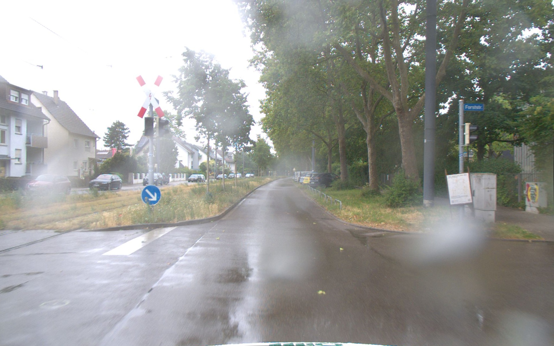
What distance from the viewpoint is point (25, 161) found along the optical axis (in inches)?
1810

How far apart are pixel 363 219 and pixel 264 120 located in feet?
119

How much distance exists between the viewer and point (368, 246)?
423 inches

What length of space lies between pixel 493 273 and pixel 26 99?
5038 cm

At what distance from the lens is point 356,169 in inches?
2119

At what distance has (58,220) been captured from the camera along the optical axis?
50.4ft

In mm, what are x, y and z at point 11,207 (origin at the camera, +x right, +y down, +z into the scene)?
(-11647, 1543, 20100)

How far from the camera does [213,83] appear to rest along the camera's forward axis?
817 inches

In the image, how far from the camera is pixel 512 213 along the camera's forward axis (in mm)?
16108

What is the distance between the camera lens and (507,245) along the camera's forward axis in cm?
1072

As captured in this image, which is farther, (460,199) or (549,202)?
(549,202)

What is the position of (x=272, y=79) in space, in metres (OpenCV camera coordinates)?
(-0.62, -5.66, 30.44)

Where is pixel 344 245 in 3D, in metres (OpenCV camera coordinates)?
(1.41, 1.62, 10.48)

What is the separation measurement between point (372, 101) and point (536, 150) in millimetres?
13048

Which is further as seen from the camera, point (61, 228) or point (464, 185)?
point (464, 185)

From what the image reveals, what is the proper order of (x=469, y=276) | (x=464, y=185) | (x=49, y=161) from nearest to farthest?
1. (x=469, y=276)
2. (x=464, y=185)
3. (x=49, y=161)

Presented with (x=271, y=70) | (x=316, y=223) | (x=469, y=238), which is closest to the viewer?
(x=469, y=238)

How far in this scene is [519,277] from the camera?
6982 mm

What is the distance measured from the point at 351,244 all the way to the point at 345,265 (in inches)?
115

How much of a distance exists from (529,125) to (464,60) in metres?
3.86

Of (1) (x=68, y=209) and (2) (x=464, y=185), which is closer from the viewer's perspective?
(2) (x=464, y=185)

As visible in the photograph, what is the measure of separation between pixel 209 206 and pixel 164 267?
3.30m

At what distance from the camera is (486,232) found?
1254cm
